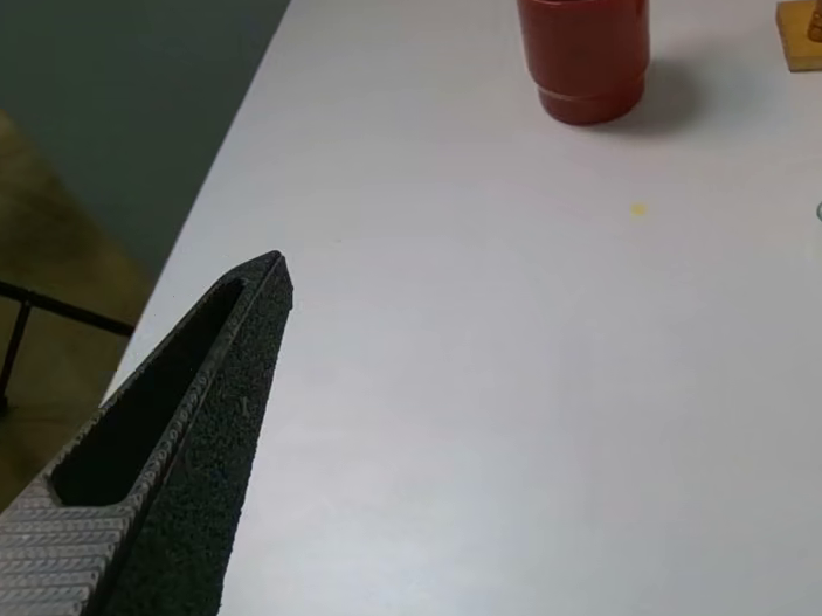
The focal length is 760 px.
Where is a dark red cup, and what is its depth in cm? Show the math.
Pixel: (582, 32)
Opposite edges: (522, 29), (648, 29)
Size in pixels = 648 - 522 = 126 px
True size ≈ 7.4 cm
Depth = focal length · true size / size in pixels = 760 · 7.4 / 126 = 44.6 cm
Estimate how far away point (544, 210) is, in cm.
43.9
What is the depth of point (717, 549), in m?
0.307
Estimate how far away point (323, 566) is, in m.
0.329
